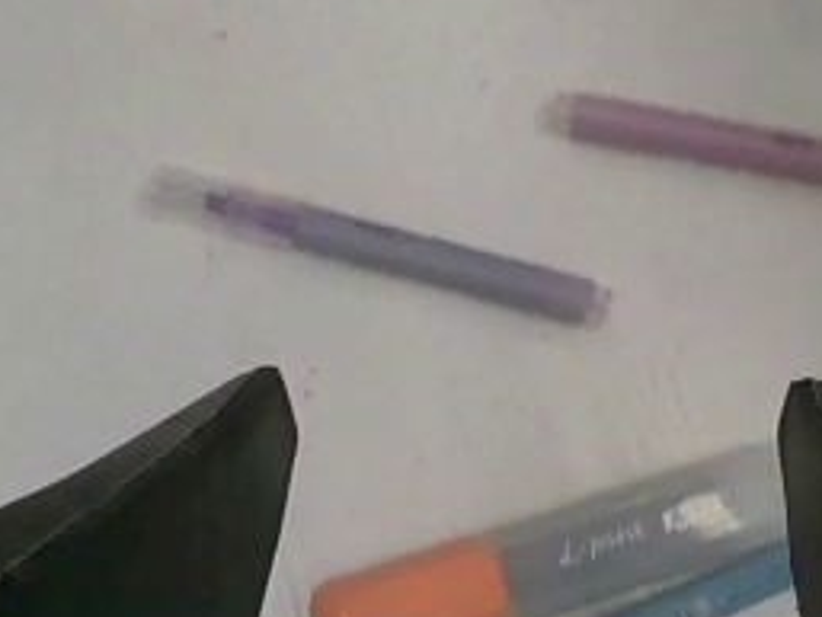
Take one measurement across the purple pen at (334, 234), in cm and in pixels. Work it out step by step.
True span ≈ 12.2 cm
Endpoints: (156, 187), (606, 308)
Apparent span = √((606 - 156)² + (308 - 187)²) = 466 px
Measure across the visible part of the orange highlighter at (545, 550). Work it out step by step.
True span ≈ 2.5 cm
Endpoints: (535, 517), (565, 611)
Apparent span = √((565 - 535)² + (611 - 517)²) = 99 px
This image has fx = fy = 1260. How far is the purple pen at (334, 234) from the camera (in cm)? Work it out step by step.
Depth = focal length · true span / apparent span = 1260 · 12.2 / 466 = 33.0 cm
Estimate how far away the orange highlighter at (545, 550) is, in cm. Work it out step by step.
Depth = focal length · true span / apparent span = 1260 · 2.5 / 99 = 31.8 cm
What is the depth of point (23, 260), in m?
0.321
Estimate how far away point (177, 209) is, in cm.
32.5
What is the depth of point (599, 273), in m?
0.321
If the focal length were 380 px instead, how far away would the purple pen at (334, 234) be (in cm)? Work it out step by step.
Depth = focal length · true span / apparent span = 380 · 12.2 / 466 = 9.9 cm
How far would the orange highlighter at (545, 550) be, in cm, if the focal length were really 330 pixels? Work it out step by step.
Depth = focal length · true span / apparent span = 330 · 2.5 / 99 = 8.3 cm
